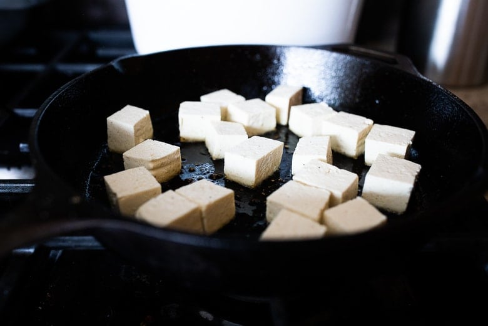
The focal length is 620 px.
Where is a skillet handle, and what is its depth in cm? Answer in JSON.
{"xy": [376, 56], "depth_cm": 48.3}
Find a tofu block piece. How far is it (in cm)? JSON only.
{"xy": [292, 227], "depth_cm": 33.4}
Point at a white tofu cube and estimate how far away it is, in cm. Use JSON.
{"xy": [172, 212], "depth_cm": 34.4}
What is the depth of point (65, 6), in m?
0.641
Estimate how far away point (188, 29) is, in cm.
50.3
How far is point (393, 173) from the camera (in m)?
0.392
